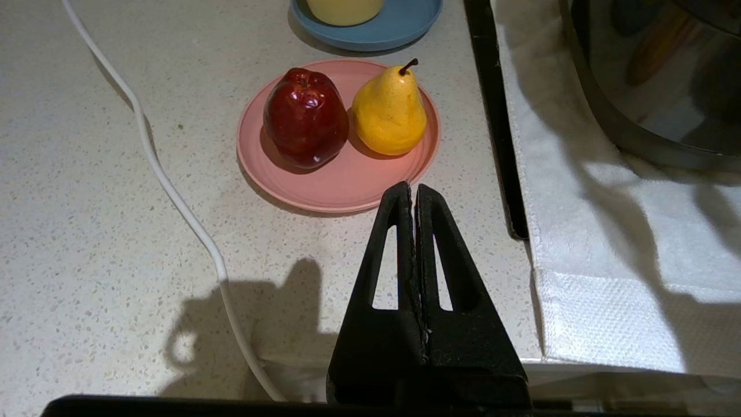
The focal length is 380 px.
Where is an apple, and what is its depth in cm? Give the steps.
Position in the image: (304, 118)
Endpoints: (280, 80), (333, 158)
Size in pixels = sqrt((333 - 280)^2 + (158 - 80)^2) = 94 px
Actual size ≈ 7.9 cm
Depth = focal length * actual size / size in pixels = 380 * 7.9 / 94 = 31.9 cm
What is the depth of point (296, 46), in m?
0.444
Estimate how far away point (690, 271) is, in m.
0.300
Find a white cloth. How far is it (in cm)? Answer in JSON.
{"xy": [608, 243], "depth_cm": 31.3}
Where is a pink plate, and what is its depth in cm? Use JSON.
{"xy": [301, 194], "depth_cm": 33.5}
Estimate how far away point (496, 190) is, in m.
0.345
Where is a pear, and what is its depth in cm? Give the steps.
Position in the image: (389, 113)
Endpoints: (353, 116), (423, 104)
Size in pixels = sqrt((423 - 353)^2 + (116 - 104)^2) = 71 px
Actual size ≈ 6.3 cm
Depth = focal length * actual size / size in pixels = 380 * 6.3 / 71 = 33.7 cm
